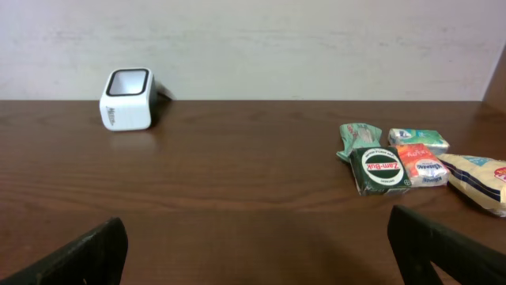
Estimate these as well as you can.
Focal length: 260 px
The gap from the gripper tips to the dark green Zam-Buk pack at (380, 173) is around 296 mm.
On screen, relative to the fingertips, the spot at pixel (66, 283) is lower.
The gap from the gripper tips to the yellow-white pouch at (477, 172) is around 347 mm.
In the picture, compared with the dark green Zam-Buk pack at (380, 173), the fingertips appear lower.
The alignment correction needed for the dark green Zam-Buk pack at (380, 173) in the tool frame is 170 mm to the right and 107 mm down.
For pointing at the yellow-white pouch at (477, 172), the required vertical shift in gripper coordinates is down.
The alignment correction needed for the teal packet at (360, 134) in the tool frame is 177 mm to the right and 92 mm down.
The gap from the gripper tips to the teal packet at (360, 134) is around 371 mm.
